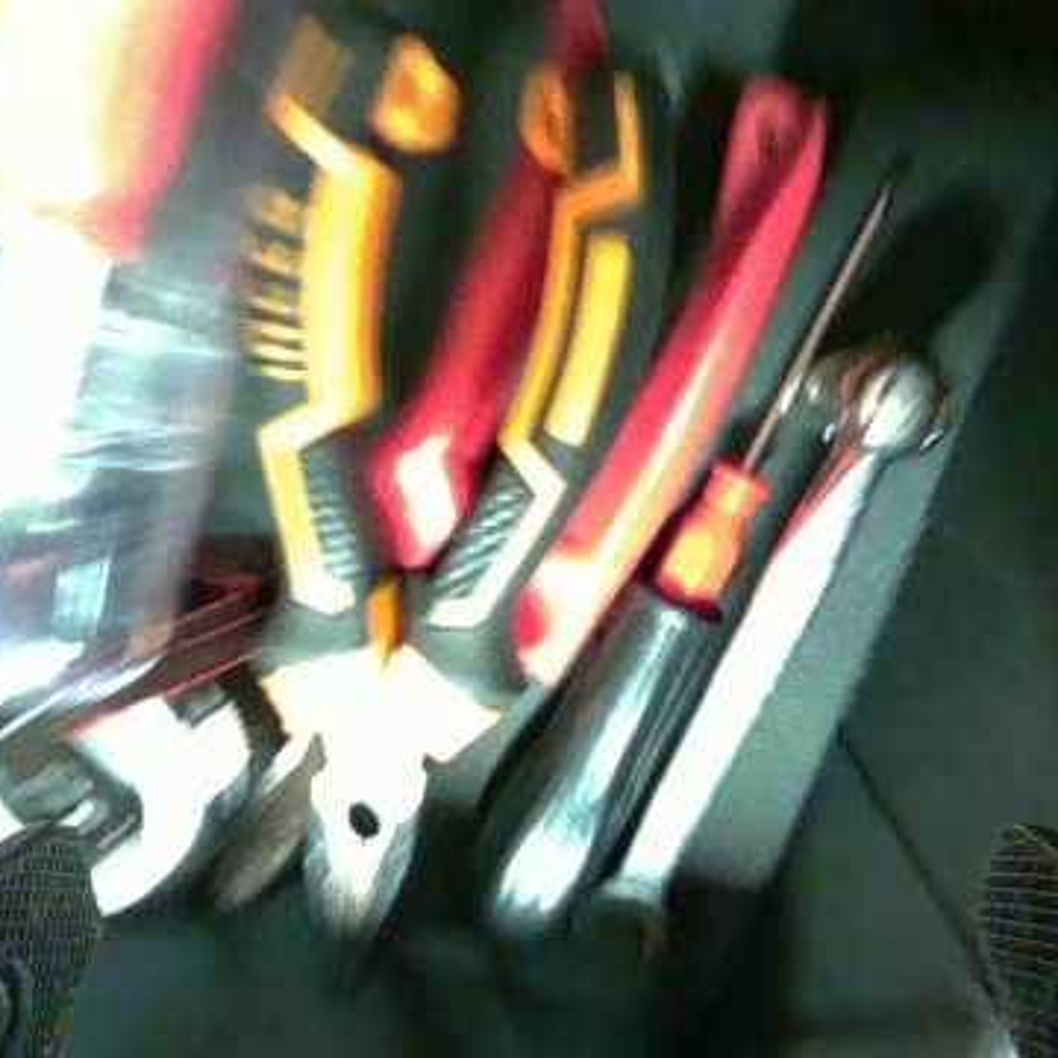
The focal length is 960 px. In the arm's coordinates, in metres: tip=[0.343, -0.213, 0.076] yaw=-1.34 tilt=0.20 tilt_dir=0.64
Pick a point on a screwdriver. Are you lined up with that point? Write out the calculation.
Screwdriver: pixel (709, 539)
Spot straight below the gripper: (569, 643)
Offset right in the image ≈ 0.022 m
Offset up in the image ≈ 0.015 m
Image right, in the arm's axes = (cos(yaw), sin(yaw)) = (cos(-1.34), sin(-1.34)) = (0.229, -0.973)
Image up, in the arm's axes = (-sin(yaw), cos(yaw)) = (0.973, 0.229)
Move = offset right × image right + offset up × image up = 0.022 × (0.229, -0.973) + 0.015 × (0.973, 0.229) = (0.020, -0.018) m
New position = tip + move = (0.343, -0.213) + (0.020, -0.018) = (0.363, -0.231) m
Length of the move = √(0.020² + (-0.018)²) = 0.027 m
Lined up (within 0.02 m)? 0.027 ≥ 0.02, so no
